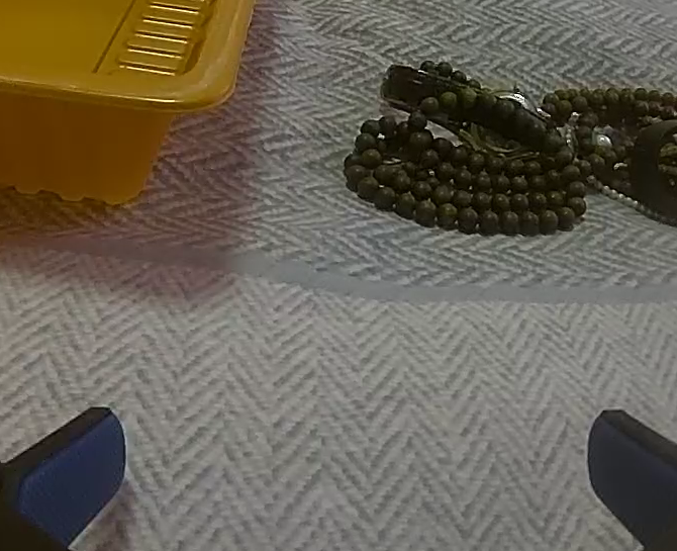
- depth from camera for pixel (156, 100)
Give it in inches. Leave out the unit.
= 7.2
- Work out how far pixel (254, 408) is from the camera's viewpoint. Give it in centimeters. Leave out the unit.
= 18.6
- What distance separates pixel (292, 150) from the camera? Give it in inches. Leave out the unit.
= 11.5
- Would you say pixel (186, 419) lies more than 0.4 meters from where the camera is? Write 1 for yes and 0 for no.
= 0
